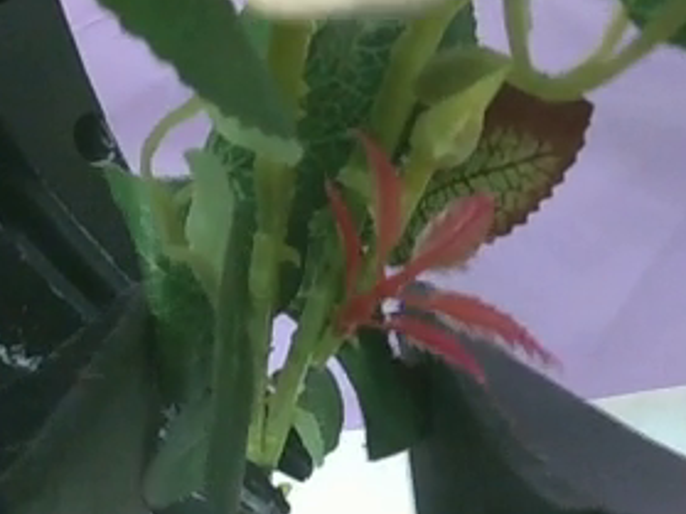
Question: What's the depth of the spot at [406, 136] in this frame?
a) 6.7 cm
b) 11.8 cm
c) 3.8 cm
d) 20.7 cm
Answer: b) 11.8 cm

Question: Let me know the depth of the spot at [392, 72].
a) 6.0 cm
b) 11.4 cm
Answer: b) 11.4 cm

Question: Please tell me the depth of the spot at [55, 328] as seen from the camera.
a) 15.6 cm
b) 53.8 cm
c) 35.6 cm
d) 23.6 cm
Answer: a) 15.6 cm

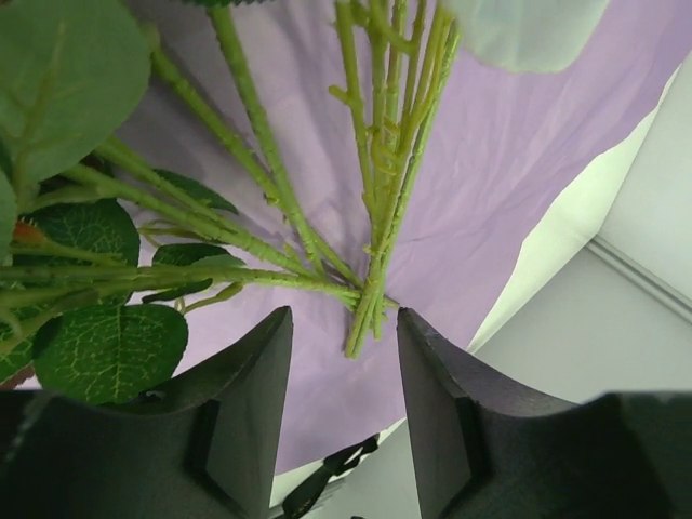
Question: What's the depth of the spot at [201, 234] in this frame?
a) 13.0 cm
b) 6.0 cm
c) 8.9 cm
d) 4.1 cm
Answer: a) 13.0 cm

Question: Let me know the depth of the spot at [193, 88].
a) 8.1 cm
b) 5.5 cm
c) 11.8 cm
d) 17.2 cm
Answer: c) 11.8 cm

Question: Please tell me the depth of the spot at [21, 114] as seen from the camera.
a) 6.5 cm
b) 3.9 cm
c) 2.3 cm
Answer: a) 6.5 cm

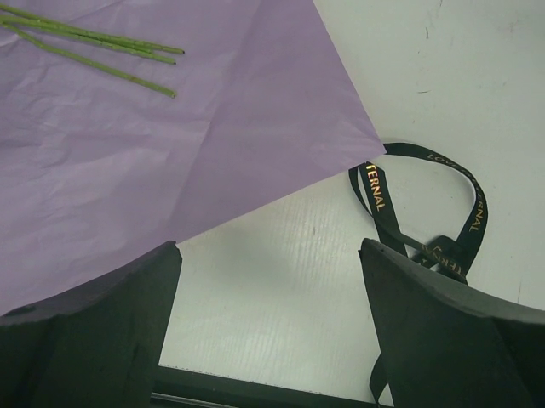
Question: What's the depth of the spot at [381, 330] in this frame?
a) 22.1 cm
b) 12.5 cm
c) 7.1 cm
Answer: b) 12.5 cm

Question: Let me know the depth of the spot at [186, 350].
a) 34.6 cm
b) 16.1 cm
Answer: a) 34.6 cm

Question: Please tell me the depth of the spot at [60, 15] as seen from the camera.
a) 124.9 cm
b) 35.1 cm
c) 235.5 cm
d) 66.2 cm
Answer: b) 35.1 cm

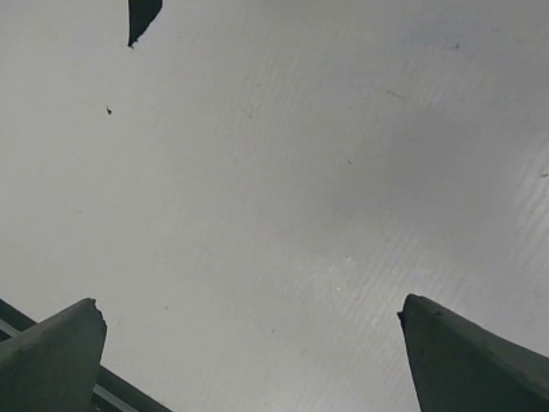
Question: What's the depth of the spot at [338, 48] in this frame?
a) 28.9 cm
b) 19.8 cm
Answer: a) 28.9 cm

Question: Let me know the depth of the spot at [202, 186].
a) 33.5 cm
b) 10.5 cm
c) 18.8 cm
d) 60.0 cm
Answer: a) 33.5 cm

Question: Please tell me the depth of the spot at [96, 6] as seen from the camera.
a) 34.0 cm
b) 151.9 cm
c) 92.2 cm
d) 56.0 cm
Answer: a) 34.0 cm

